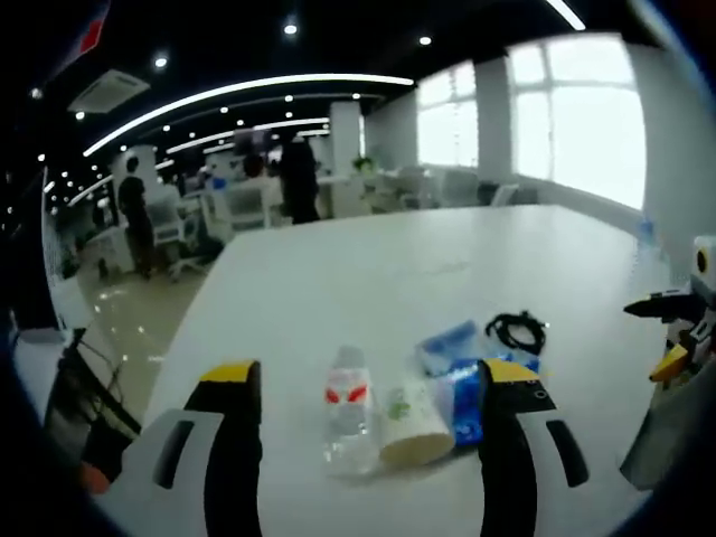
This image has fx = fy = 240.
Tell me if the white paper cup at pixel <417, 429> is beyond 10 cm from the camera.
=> yes
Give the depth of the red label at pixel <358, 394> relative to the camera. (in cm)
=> Its depth is about 21.3 cm.
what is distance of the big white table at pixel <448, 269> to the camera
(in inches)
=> Roughly 22.6 in.
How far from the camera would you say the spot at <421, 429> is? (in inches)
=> Close to 6.3 in.
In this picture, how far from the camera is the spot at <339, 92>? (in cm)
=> Depth: 430.9 cm.
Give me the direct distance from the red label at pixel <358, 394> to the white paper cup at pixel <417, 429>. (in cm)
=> 7.4 cm or so.
